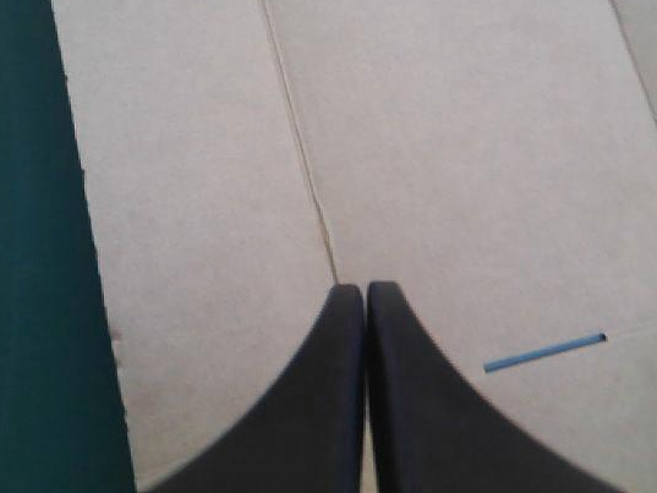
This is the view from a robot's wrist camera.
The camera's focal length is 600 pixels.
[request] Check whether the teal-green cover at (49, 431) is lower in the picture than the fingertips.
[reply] yes
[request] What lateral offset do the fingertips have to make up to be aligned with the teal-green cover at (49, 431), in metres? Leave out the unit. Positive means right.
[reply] -0.14
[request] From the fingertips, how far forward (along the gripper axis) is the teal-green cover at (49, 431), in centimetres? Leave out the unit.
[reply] 12
